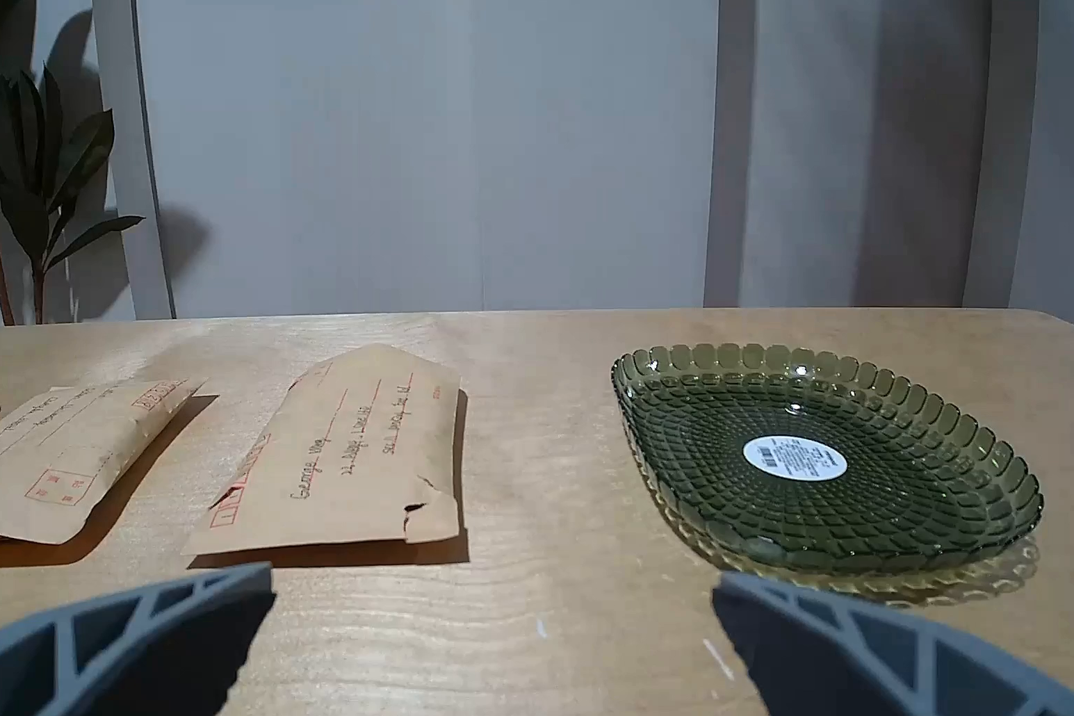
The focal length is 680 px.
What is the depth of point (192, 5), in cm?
147.2
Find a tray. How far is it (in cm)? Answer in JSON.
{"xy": [876, 477], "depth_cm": 27.8}
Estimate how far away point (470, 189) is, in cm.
162.5
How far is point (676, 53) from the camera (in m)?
1.379
